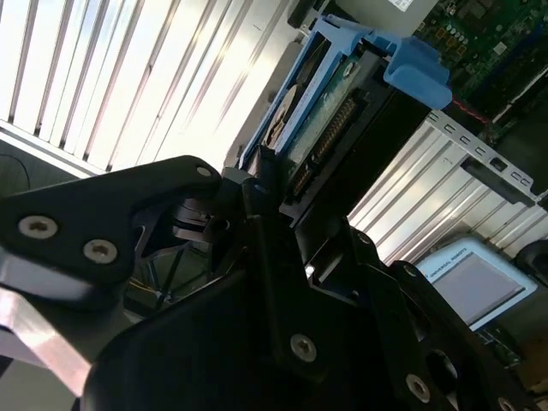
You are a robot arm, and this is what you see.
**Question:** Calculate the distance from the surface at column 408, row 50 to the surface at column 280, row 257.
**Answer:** 2.9 inches

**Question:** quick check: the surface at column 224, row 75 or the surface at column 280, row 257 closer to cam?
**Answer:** the surface at column 280, row 257

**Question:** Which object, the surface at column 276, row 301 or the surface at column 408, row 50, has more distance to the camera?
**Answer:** the surface at column 408, row 50

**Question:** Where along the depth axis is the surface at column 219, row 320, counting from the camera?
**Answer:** 2.7 inches

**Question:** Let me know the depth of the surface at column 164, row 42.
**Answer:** 18.3 inches

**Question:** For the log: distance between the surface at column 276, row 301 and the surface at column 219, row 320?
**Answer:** 0.5 inches

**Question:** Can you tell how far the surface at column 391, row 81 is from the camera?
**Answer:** 3.9 inches

